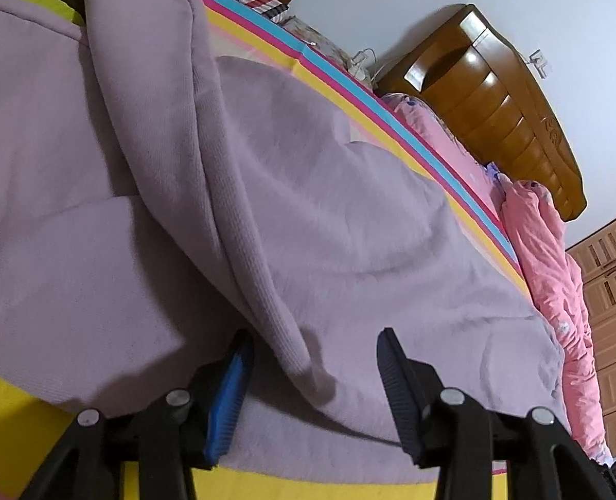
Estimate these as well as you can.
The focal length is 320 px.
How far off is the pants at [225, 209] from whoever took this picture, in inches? I'd say 4.6 inches.
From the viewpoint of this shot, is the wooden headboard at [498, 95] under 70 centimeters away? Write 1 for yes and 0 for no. 0
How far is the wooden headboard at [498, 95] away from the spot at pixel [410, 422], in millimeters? Just about 1708 millimeters.
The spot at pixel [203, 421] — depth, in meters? That's 0.067 meters.
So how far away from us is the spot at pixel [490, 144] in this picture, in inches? I'd estimate 56.6 inches.
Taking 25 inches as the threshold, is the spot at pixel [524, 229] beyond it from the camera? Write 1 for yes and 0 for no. 1
